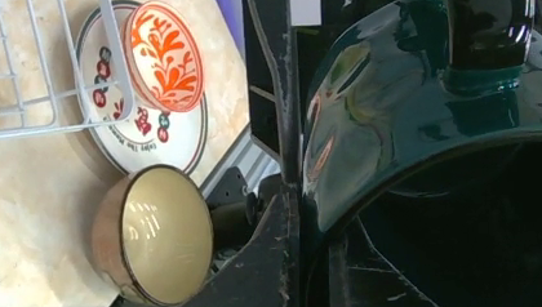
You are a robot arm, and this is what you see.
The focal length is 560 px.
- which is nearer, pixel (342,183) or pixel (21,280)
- pixel (342,183)
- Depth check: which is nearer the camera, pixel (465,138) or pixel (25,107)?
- pixel (465,138)
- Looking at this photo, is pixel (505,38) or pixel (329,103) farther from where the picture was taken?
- pixel (329,103)
